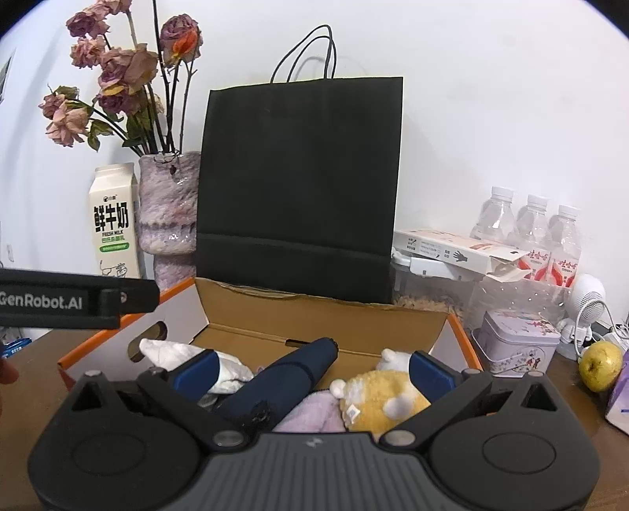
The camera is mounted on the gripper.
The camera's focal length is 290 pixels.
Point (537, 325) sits 0.297 m from the camera.
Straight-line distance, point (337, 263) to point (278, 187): 0.112 m.
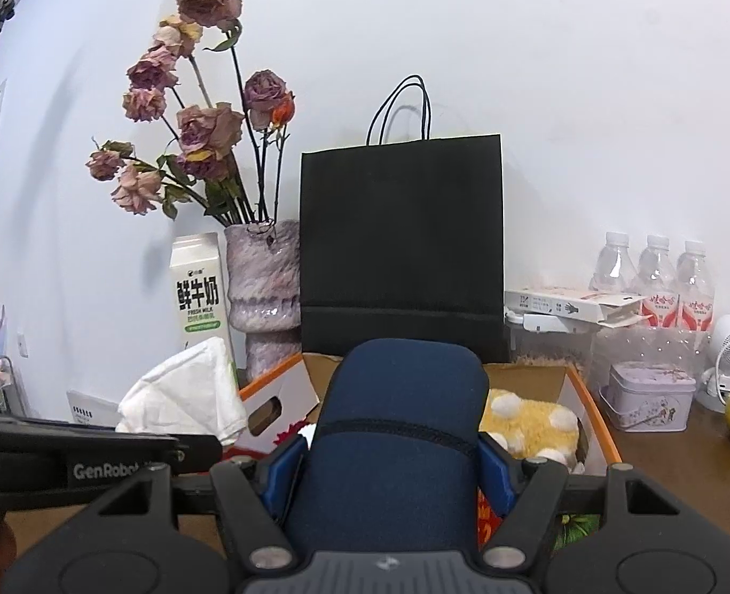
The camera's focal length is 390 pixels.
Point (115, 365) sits 0.853 m from the camera.
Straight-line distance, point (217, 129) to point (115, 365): 0.727 m.
